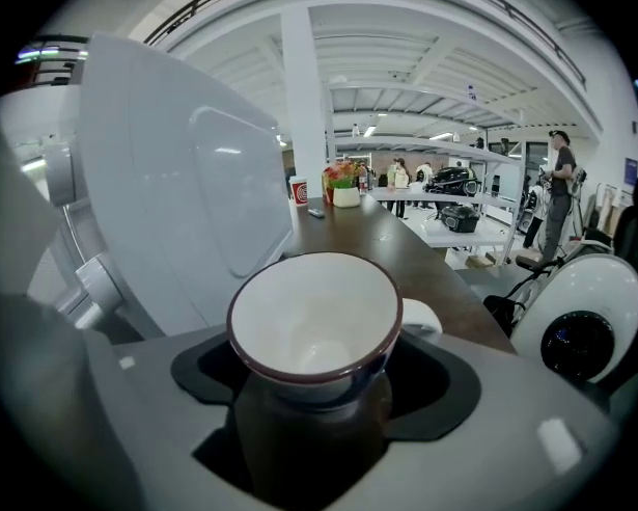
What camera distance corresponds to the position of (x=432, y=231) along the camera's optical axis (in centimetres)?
134.7

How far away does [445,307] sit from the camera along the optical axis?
13.3 centimetres

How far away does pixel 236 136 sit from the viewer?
0.14 metres

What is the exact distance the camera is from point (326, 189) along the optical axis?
2.350 ft

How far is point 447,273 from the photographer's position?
18.0 centimetres

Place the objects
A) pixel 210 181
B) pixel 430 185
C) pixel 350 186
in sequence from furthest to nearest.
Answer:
1. pixel 430 185
2. pixel 350 186
3. pixel 210 181

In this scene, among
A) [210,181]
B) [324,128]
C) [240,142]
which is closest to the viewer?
[210,181]

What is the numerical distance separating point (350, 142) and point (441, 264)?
107.5cm

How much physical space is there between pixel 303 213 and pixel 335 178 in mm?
187

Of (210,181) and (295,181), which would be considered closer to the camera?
(210,181)

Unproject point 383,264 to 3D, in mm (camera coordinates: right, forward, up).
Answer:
(94, 219, -13)

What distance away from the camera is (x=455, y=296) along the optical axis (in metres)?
0.14

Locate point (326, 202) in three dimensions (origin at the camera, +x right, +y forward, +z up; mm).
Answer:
(36, 766, 270)

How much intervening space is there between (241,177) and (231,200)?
3.6 cm

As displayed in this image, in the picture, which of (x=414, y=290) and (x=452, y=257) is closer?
(x=414, y=290)

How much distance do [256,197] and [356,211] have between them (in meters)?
0.41

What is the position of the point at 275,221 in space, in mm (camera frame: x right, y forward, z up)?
(-71, 248, 55)

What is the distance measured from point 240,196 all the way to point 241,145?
0.06m

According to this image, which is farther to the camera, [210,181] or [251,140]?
[251,140]

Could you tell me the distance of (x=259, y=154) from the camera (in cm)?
19.5

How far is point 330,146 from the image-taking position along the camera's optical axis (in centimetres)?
93.8

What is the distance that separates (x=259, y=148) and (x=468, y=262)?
2141 millimetres

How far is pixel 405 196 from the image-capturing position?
1.03 metres
